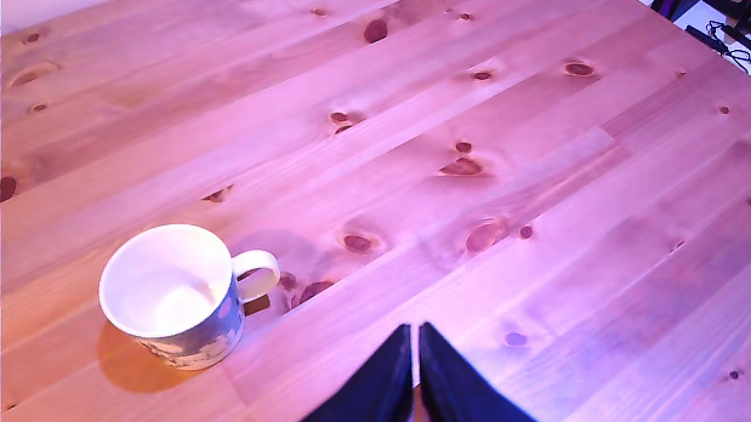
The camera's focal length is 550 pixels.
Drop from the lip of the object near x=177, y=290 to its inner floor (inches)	3.1
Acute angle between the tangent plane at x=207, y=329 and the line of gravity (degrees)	2
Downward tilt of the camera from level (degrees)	56
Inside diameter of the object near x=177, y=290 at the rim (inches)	3.0
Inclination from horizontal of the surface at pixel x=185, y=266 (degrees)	84
